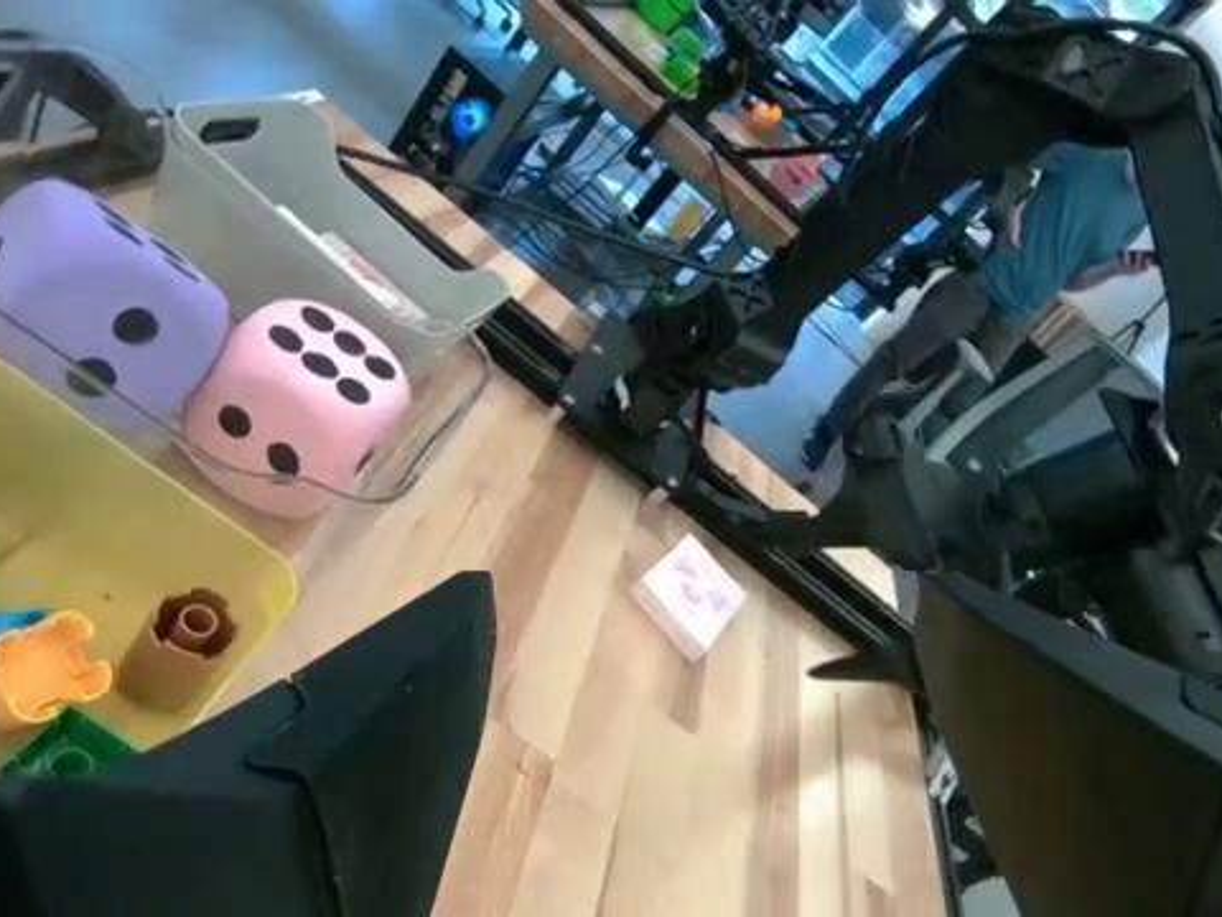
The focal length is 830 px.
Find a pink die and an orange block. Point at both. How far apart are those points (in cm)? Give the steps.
Pink die: pixel (301, 398), depth: about 37.4 cm
Orange block: pixel (36, 673), depth: about 27.8 cm
Difference across the image: about 11.4 cm
Depth difference = 37.4 - 27.8 = 9.6 cm
Total distance = sqrt(difference across the image^2 + depth difference^2) = sqrt(11.4^2 + 9.6^2) = 14.9 cm
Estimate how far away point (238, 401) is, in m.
0.37
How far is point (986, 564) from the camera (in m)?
0.42
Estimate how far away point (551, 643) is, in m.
0.49
